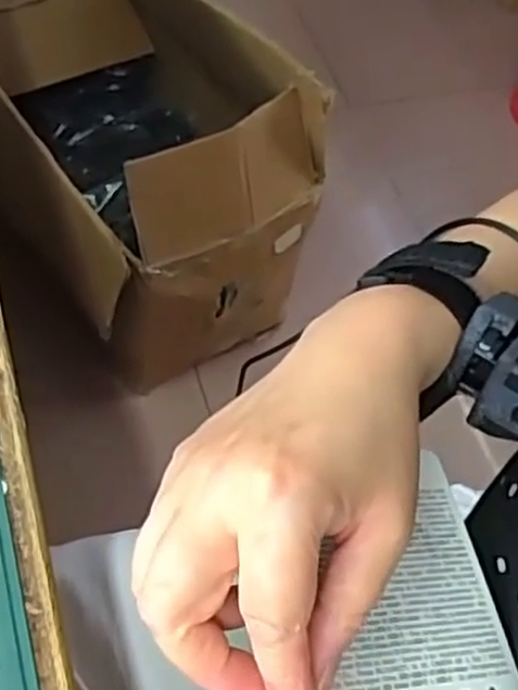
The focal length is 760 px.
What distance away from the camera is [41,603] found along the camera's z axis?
0.922ft

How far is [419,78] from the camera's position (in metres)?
1.728

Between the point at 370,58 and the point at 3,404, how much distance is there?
1628mm

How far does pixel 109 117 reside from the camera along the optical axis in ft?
4.281

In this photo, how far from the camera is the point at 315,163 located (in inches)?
42.23

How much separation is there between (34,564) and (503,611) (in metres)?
0.180

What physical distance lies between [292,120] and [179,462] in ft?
2.714

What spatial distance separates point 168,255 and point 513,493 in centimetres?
71.4

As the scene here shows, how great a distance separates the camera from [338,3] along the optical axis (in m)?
1.853

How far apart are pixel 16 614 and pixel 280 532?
121mm

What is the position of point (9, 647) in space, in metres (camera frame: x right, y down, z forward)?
(-0.093, 0.112, 0.269)

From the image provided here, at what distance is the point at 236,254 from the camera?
101.3 centimetres

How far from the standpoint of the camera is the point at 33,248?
3.694ft

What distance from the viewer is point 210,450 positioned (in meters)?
0.248

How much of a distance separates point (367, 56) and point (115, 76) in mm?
689

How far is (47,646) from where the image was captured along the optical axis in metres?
0.274

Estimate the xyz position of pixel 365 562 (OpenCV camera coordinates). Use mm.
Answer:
(32, 69, 246)

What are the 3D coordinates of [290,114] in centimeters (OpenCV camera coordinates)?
(3.4, -29.7, 100.3)
